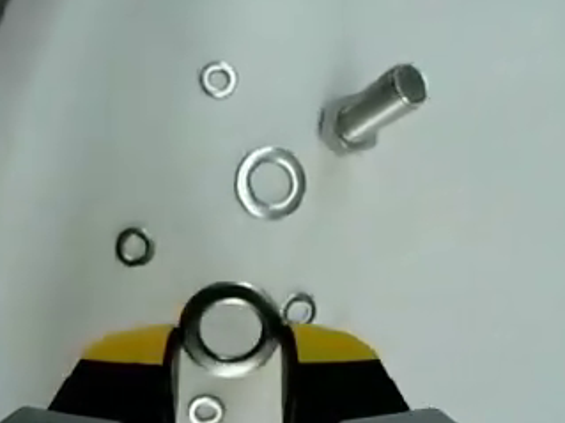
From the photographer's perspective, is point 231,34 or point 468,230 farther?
point 468,230

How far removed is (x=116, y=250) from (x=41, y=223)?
1.62 inches

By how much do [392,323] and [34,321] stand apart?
0.192 meters

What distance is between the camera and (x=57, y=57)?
163 mm

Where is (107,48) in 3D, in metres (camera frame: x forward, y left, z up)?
(0.170, 0.092, 0.086)

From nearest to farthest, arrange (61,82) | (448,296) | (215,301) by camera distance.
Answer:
(215,301)
(61,82)
(448,296)

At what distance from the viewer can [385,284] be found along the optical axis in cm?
20.4

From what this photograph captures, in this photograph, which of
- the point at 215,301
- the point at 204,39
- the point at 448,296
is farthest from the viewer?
the point at 448,296

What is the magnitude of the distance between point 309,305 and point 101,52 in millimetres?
173

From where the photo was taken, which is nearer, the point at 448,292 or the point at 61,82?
the point at 61,82

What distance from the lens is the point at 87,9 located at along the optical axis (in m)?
0.168

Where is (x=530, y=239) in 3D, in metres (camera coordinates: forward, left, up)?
(0.241, -0.190, -0.028)

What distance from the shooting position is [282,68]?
19.5cm

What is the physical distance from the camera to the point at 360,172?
203mm

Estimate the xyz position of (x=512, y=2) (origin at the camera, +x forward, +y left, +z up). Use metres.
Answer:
(0.261, -0.225, 0.177)

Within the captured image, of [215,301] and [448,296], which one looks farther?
[448,296]

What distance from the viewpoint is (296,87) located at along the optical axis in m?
0.196

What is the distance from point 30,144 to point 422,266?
226mm

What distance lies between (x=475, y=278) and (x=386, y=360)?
0.259 ft

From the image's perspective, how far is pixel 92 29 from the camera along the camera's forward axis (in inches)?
6.64

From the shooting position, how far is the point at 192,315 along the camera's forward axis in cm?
12.7

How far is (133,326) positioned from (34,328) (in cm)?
5.3

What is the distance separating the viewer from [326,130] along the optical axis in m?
0.198
